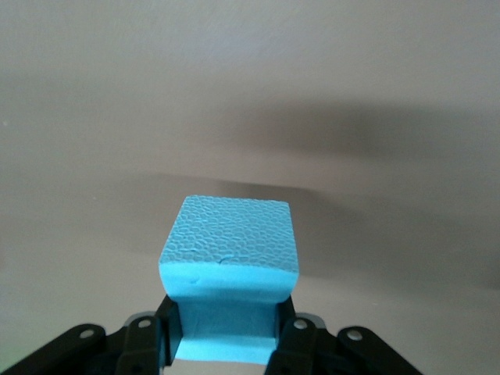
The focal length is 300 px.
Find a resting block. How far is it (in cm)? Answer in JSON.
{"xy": [230, 263], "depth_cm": 12.9}
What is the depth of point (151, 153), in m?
0.240
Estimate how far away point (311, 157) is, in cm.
22.5
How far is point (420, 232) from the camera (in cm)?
23.8
